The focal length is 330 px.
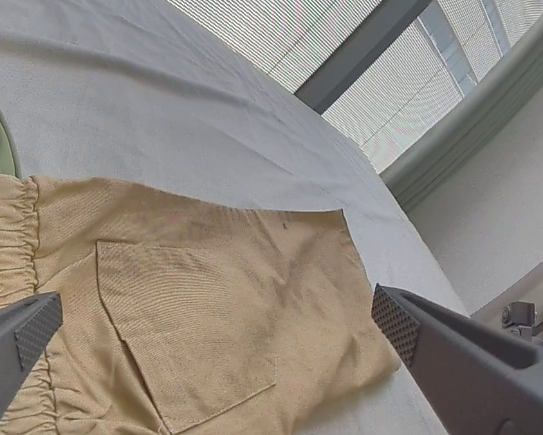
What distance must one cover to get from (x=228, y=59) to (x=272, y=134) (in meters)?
0.371

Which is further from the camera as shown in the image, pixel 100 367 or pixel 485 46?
pixel 485 46

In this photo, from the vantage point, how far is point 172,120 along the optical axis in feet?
1.376

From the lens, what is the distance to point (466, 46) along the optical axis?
58.61 inches

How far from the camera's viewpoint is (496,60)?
5.340ft

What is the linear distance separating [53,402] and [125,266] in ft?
0.341

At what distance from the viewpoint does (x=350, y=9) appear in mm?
1236

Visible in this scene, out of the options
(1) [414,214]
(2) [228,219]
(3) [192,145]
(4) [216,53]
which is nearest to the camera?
(2) [228,219]

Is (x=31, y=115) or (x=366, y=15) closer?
(x=31, y=115)

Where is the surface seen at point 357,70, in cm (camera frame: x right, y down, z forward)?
(40.3, -63.2, 139.1)

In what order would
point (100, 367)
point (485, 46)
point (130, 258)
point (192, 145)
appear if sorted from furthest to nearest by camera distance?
point (485, 46) → point (192, 145) → point (130, 258) → point (100, 367)

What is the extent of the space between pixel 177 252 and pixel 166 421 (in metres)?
0.135

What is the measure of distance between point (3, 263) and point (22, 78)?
0.744 ft

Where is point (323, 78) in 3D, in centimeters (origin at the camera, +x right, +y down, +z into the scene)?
(25.6, -62.1, 144.3)

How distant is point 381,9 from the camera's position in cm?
128.5

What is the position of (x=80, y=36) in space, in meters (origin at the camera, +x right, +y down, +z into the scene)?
(-0.253, -0.234, 0.351)

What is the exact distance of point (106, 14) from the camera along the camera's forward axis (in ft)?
1.490

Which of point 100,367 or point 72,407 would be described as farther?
point 100,367

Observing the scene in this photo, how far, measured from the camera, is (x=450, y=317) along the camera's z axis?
7.9 centimetres

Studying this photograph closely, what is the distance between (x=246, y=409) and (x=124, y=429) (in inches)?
3.23

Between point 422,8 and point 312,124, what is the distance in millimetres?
753

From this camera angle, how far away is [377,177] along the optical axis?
4.801 ft

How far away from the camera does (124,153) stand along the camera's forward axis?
30.9 cm
